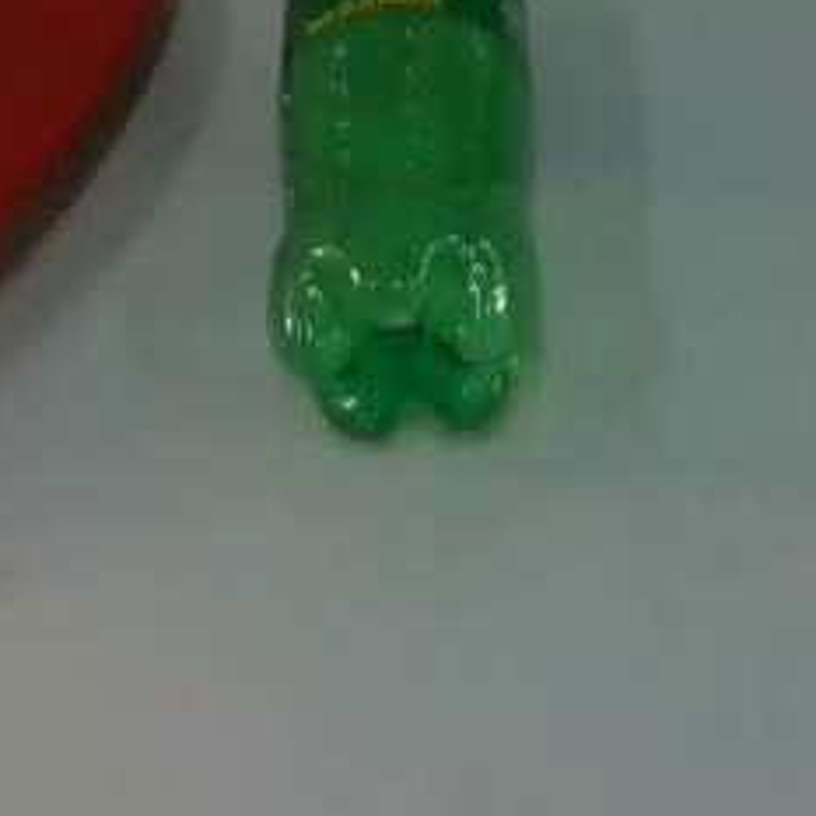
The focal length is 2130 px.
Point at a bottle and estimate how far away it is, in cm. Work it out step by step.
Pixel: (404, 257)
Opposite edges: (281, 92), (527, 92)
Apparent size = 527 - 281 = 246 px
Real size ≈ 6.0 cm
Distance from the camera = focal length * real size / apparent size = 2130 * 6.0 / 246 = 52.0 cm
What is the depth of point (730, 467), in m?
0.51
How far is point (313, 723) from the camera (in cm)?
46.1
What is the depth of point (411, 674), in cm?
47.0
